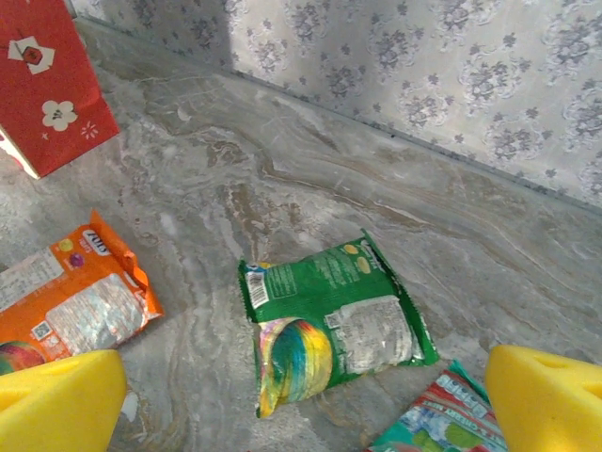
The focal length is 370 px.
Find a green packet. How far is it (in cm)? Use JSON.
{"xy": [335, 314], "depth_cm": 30.0}
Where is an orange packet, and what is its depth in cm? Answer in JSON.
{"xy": [80, 296], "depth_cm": 31.0}
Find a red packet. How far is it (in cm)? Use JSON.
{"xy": [55, 113], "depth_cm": 39.5}
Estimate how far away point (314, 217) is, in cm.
41.0
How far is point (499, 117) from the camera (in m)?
0.43
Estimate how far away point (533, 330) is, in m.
0.35
